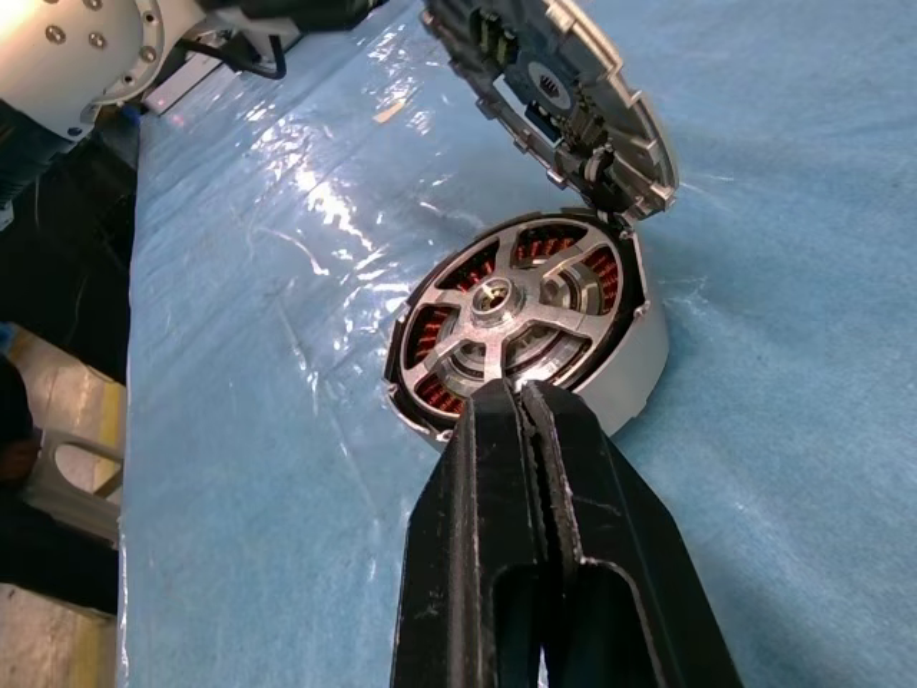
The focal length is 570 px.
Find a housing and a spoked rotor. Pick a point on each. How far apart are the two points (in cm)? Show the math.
Housing: pixel (631, 367), depth ≈ 14.9 cm
Spoked rotor: pixel (505, 314), depth ≈ 16.6 cm
Difference in the image plane ≈ 3.5 cm
Depth difference = 16.6 - 14.9 = 1.7 cm
Straight-line distance = √(difference in the image plane² + depth difference²) = √(3.5² + 1.7²) = 3.9 cm
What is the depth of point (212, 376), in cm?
30.9
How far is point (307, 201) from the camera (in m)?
0.386
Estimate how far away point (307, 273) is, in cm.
32.2
